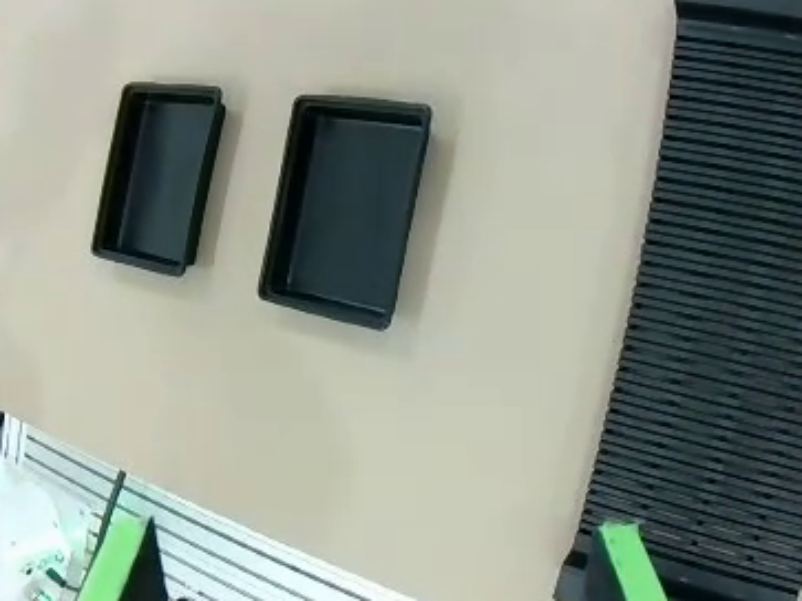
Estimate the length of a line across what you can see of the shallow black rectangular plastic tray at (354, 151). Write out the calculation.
Real size ≈ 19.0 cm
Opposite edges: (323, 314), (365, 99)
Size in pixels = √((365 − 323)² + (314 − 99)²) = 219 px
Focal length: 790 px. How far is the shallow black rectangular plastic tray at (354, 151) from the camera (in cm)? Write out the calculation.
Depth = focal length × real size / size in pixels = 790 × 19.0 / 219 = 68.5 cm
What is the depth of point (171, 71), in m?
0.81
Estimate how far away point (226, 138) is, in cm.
76.9
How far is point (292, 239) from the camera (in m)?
0.72
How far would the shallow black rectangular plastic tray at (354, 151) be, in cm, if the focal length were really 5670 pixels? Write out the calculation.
Depth = focal length × real size / size in pixels = 5670 × 19.0 / 219 = 491.9 cm
